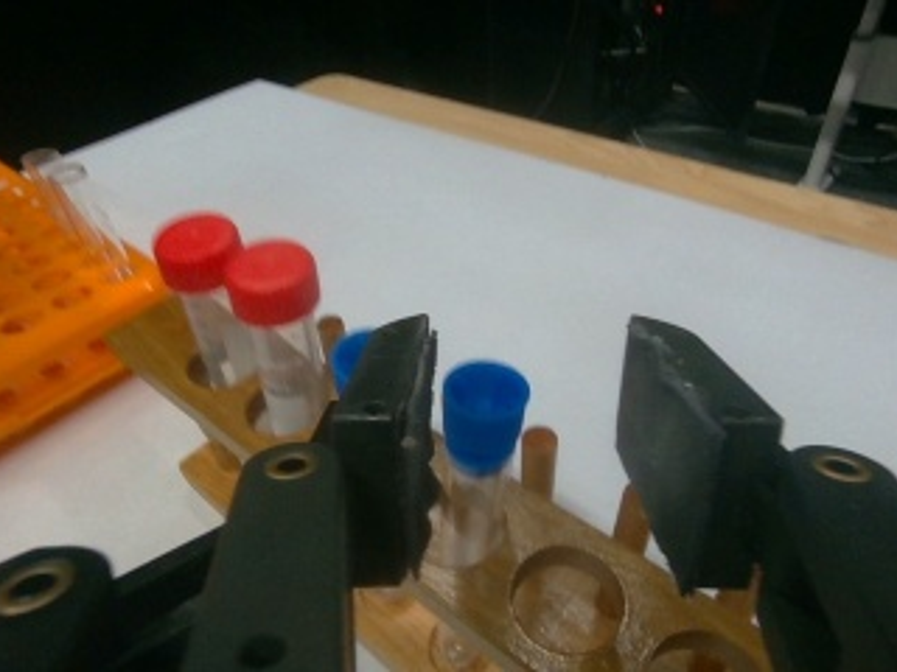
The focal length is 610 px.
If the red cap at column 273, row 281 and the blue cap at column 486, row 387 traded places in a tray, with the blue cap at column 486, row 387 moving to where the red cap at column 273, row 281 is, which way in the image would the blue cap at column 486, row 387 move, right or left?
left
If a tape measure were stretched from the blue cap at column 486, row 387 to the red cap at column 273, row 281, which way would it unroll in the image, left or right?
left
